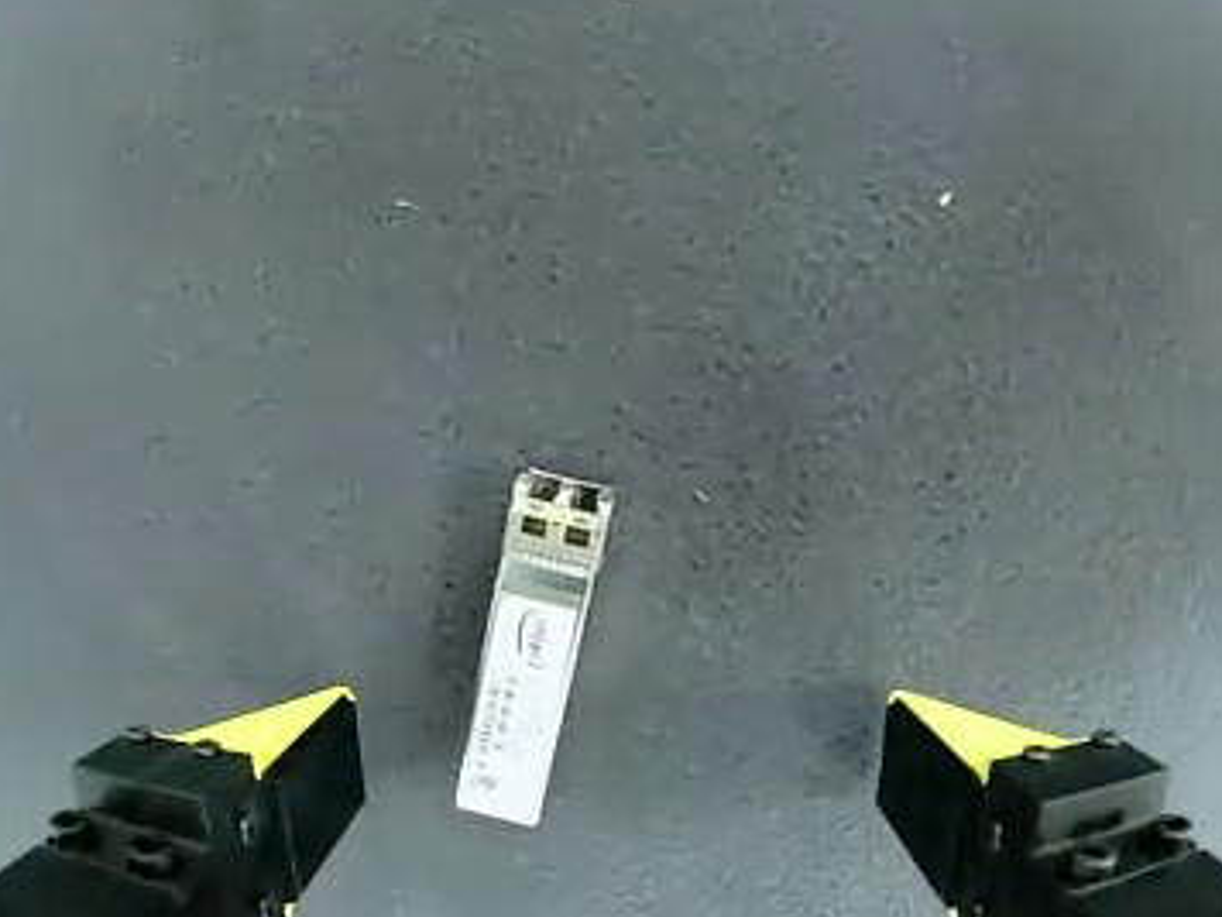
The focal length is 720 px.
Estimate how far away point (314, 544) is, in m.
0.112
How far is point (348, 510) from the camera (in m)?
0.111
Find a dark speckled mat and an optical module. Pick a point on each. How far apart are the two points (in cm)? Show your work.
Dark speckled mat: pixel (588, 115), depth ~ 10.8 cm
Optical module: pixel (530, 702), depth ~ 10.4 cm
Offset across the image ~ 9.2 cm
Depth offset = 10.8 - 10.4 = 0.4 cm
Straight-line distance = sqrt(offset across the image**2 + depth offset**2) = sqrt(9.2**2 + 0.4**2) = 9.2 cm
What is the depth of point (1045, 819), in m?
0.062
